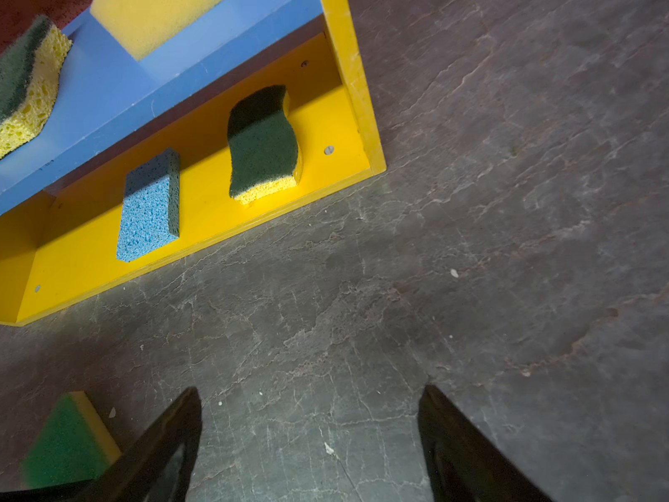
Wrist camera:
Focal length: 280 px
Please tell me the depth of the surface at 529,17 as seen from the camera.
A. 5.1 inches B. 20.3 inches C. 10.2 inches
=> C
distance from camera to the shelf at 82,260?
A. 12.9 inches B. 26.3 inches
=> A
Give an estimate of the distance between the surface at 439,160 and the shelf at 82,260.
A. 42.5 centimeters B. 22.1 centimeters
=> A
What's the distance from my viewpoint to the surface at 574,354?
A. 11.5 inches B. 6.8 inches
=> B
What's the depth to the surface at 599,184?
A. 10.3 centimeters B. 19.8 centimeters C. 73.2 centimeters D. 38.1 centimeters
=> B
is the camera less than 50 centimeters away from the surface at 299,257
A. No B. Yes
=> B
